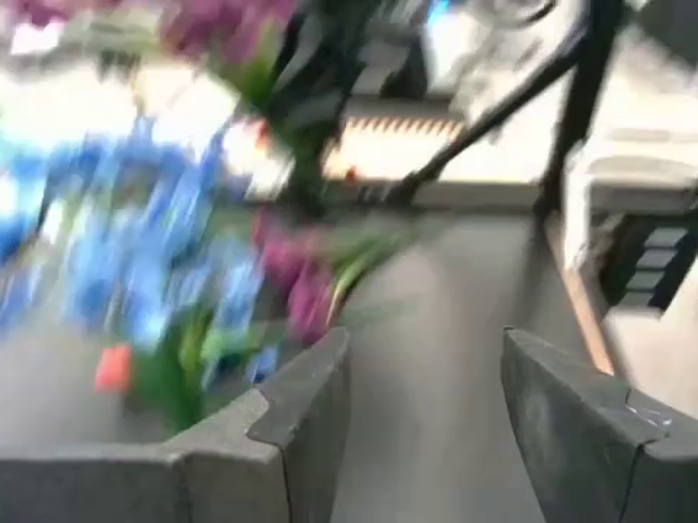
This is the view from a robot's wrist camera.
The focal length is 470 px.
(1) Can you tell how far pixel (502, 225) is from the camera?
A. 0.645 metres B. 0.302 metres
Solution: A.
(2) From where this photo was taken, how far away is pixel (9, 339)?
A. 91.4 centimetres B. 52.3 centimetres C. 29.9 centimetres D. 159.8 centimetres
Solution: B.
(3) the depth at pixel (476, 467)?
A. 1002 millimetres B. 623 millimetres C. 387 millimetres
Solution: C.
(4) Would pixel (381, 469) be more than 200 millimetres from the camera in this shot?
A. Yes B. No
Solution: A.
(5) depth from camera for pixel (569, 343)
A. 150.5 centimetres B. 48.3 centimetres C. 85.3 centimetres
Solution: B.
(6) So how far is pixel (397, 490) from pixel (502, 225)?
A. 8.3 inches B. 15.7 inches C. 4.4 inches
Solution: B.
